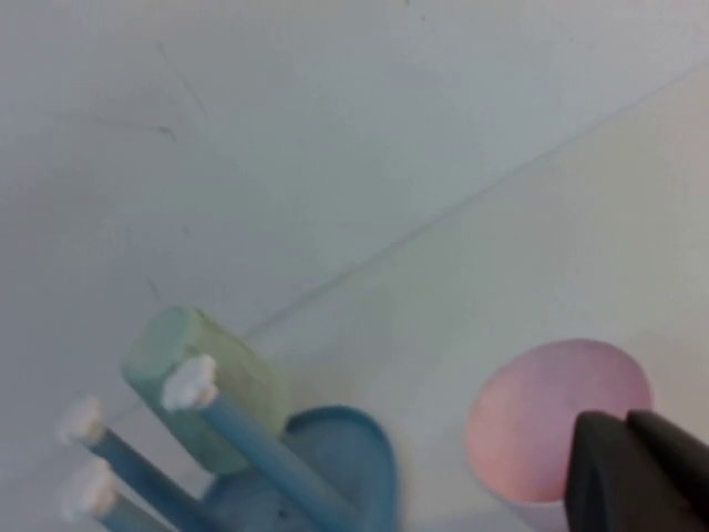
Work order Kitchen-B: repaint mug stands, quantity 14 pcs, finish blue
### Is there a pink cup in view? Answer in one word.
Yes

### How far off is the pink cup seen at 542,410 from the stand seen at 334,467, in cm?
17

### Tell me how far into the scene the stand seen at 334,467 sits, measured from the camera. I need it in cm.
41

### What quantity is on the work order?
14 pcs

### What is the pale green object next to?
The pale green object is next to the blue stand with rods.

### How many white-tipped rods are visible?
There are three white-tipped rods visible.

